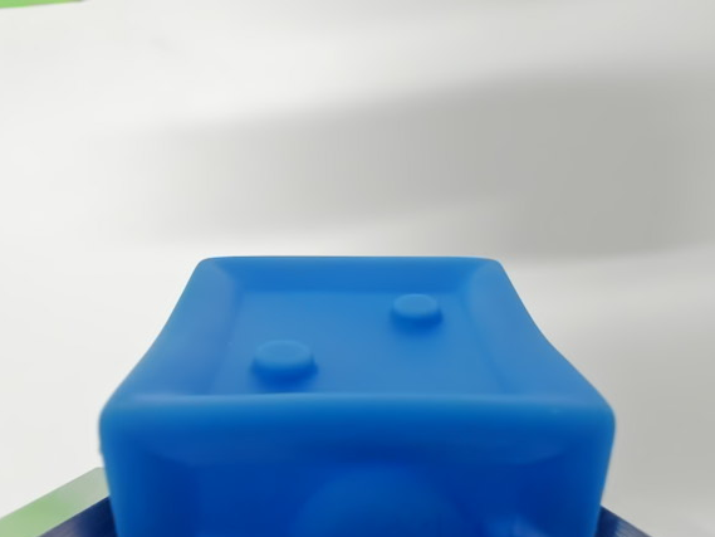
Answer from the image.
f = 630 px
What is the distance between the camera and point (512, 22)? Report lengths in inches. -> Point (512, 22) sits about 8.5 inches away.
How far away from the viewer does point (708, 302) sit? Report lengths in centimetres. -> Approximately 24.4 centimetres.
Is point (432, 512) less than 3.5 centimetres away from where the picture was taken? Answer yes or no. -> no
